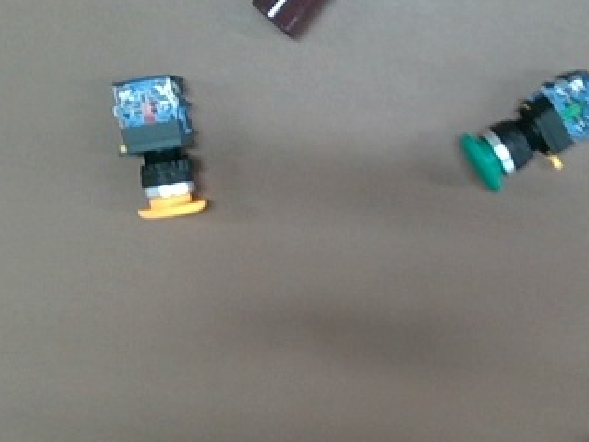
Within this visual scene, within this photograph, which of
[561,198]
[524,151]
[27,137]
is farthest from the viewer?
[27,137]

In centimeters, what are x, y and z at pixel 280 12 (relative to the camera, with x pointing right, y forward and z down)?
(-0.7, 39.8, -11.2)

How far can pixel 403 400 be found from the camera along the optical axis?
463mm

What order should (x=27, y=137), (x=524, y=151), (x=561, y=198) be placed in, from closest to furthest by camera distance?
1. (x=524, y=151)
2. (x=561, y=198)
3. (x=27, y=137)

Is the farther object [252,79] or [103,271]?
[103,271]

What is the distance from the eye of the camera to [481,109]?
41.9 centimetres

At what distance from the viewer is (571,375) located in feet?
1.47

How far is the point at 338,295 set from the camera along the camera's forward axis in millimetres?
452

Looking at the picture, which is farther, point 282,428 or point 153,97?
point 282,428

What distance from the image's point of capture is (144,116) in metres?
0.41

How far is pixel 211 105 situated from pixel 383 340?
179mm

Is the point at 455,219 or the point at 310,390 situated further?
the point at 310,390

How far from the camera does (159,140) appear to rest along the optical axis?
0.41 metres

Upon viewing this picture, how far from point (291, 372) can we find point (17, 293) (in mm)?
181

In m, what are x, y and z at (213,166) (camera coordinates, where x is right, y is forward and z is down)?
(-0.048, 0.444, -0.032)

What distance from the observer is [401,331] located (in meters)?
0.45

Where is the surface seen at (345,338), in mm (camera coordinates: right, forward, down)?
(33, 458, 75)

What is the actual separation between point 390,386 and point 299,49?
0.22m

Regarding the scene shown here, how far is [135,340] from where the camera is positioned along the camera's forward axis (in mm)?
473

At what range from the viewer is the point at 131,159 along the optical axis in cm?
44.8

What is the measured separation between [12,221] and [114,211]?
0.212 feet

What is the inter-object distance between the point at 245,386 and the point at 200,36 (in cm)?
22.0

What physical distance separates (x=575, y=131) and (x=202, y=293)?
0.24 meters
